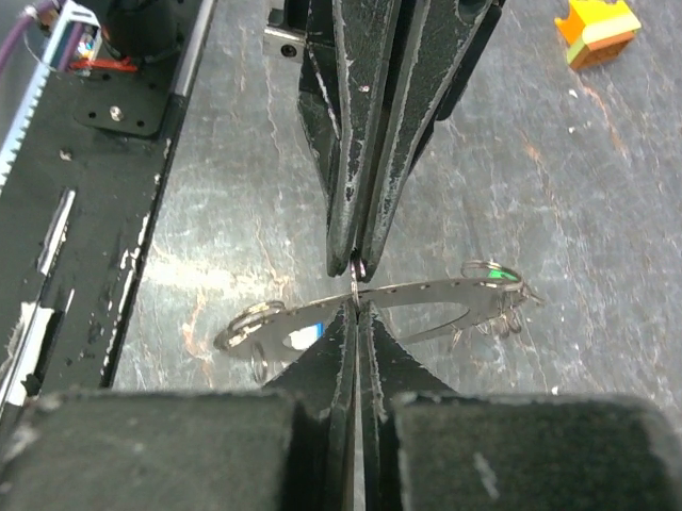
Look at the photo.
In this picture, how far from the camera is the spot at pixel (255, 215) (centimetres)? 39.8 cm
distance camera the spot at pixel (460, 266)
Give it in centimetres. 40.4 cm
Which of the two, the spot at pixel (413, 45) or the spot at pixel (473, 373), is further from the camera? the spot at pixel (473, 373)
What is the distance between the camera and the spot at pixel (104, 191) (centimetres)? 38.8 cm
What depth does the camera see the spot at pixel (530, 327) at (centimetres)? 39.3 cm
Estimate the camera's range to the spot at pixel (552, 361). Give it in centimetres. 38.6 cm
